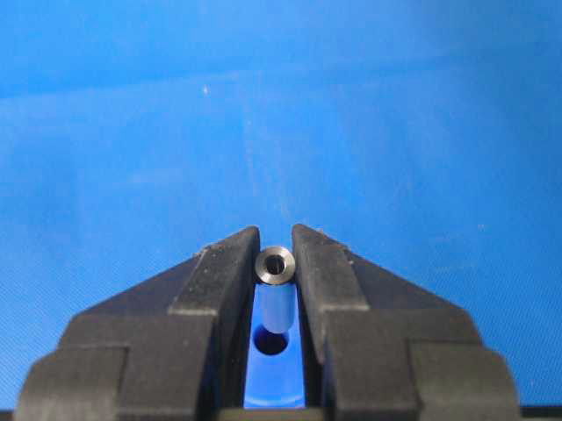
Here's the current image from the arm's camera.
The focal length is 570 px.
the spot at pixel (506, 132) vs the spot at pixel (409, 302) depth delta: 9.0 inches
distance from camera to the spot at pixel (536, 37): 14.3 inches
the spot at pixel (94, 230) to the spot at pixel (506, 132) dist: 9.1 inches
